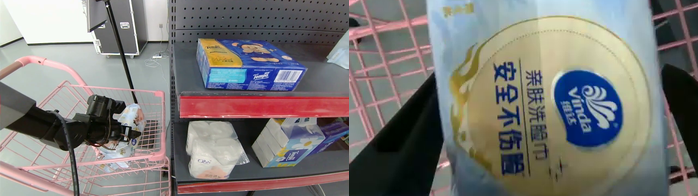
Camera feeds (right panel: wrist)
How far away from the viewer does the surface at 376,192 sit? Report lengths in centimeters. The surface at 376,192 sits about 7.2 centimeters away.
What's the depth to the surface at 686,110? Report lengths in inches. Roughly 3.8 inches.
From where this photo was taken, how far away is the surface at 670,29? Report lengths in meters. Looks like 0.277 meters.
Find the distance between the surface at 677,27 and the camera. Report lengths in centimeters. It's 27.2 centimeters away.
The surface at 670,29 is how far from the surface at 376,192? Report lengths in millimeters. Roughly 303 millimeters.
